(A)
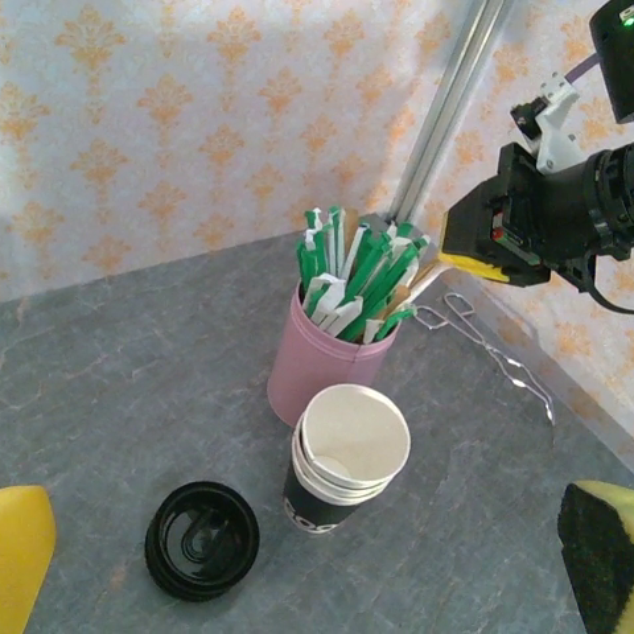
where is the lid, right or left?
left
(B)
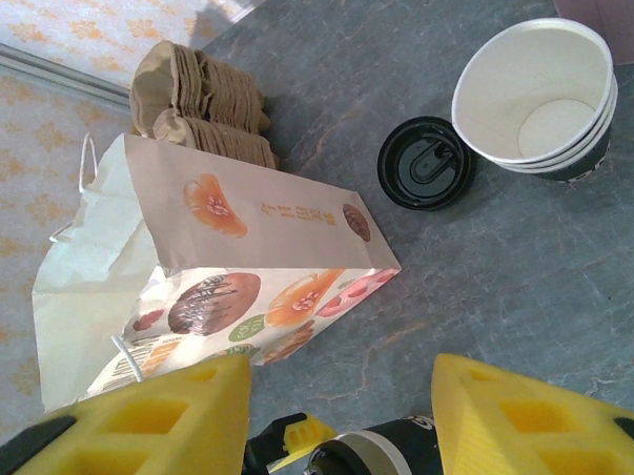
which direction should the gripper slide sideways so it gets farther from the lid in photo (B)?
left
